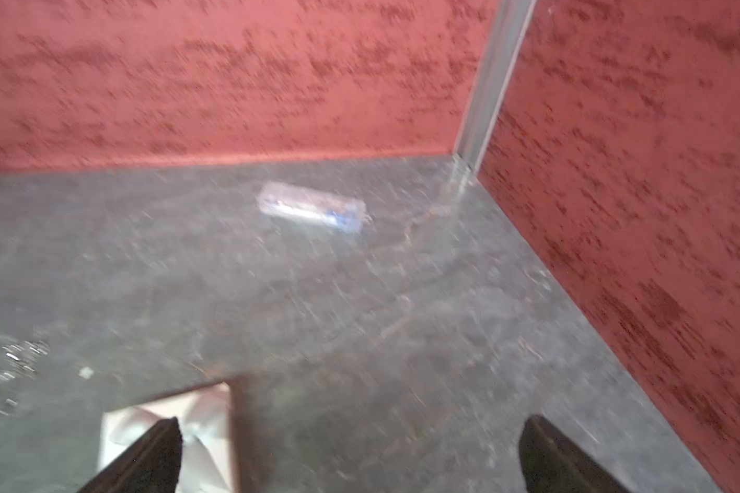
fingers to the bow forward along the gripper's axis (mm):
81
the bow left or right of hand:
left
